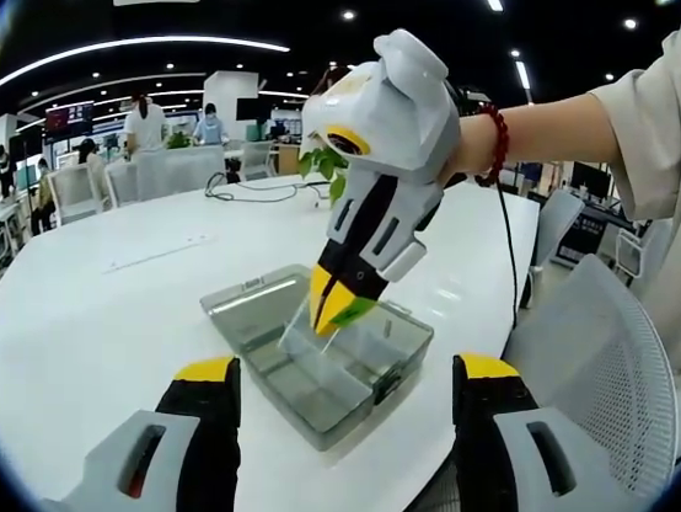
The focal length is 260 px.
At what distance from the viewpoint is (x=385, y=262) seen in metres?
0.157

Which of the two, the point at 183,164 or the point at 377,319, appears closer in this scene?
the point at 377,319

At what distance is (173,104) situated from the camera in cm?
447.6

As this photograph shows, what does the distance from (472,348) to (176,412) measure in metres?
0.322

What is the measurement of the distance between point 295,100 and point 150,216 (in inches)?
230.97

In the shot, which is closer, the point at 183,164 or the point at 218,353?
the point at 218,353

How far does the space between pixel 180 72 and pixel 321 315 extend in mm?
6350

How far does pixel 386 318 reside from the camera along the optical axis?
0.289 metres

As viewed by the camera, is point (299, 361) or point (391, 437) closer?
point (391, 437)

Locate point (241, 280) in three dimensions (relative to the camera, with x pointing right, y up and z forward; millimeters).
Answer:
(-162, -40, 404)

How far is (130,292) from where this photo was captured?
32.7cm

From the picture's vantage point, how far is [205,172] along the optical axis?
1062 mm

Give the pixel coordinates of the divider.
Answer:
(312, 336)

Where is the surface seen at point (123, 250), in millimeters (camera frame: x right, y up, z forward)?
(-510, 6, 452)

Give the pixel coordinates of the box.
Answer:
[268,374]

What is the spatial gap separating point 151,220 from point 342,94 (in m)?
0.773

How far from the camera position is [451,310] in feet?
1.174

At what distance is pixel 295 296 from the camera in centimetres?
33.0

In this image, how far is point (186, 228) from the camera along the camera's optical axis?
59.0 centimetres
